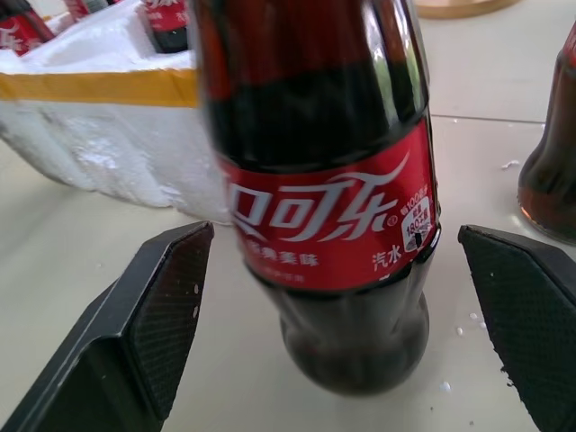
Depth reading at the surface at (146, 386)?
About 6.1 centimetres.
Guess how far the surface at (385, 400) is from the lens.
About 13.4 centimetres.
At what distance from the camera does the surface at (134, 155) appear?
About 19.9 centimetres.
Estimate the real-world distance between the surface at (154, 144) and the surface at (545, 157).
About 18.3 centimetres.
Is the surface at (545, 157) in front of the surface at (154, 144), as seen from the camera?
Yes.
